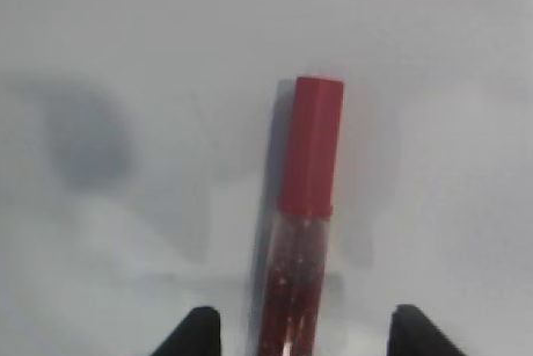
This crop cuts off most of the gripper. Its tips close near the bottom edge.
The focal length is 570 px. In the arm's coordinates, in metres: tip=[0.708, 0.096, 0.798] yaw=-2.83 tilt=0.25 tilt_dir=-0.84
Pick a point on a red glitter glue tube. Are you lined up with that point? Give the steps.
Red glitter glue tube: pixel (296, 285)
Where the gripper would land: (311, 312)
Error right in the image ~ -0.003 m
Error up in the image ~ 0.007 m
Image right, in the arm's axes = (cos(yaw), sin(yaw)) = (cos(-2.83), sin(-2.83)) = (-0.952, -0.307)
Image up, in the arm's axes = (-sin(yaw), cos(yaw)) = (0.307, -0.952)
Move = error right * image right + error up * image up = -0.003 * (-0.952, -0.307) + 0.007 * (0.307, -0.952) = (0.005, -0.006) m
Goal = tip + move = (0.708, 0.096) + (0.005, -0.006) = (0.713, 0.090) m
Length of the move = sqrt(0.005**2 + (-0.006)**2) = 0.008 m
Lined up (within 0.02 m)? 0.008 < 0.02, so yes
